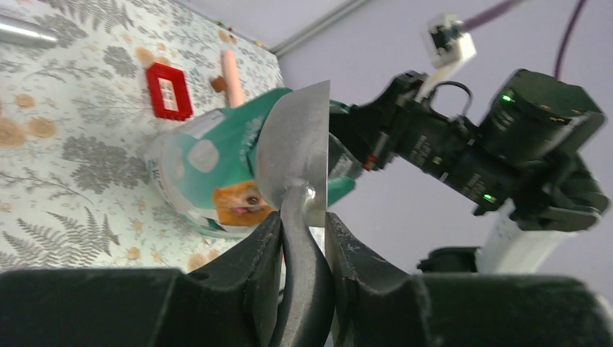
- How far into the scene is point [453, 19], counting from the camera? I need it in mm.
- 258 millimeters.
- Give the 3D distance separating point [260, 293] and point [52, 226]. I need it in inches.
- 17.6 inches.
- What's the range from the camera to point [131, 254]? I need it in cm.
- 46.4 centimeters.
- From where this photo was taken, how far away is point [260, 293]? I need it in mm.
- 79 millimeters.
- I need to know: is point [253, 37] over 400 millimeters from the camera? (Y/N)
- Y.
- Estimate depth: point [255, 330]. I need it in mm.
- 72 millimeters.
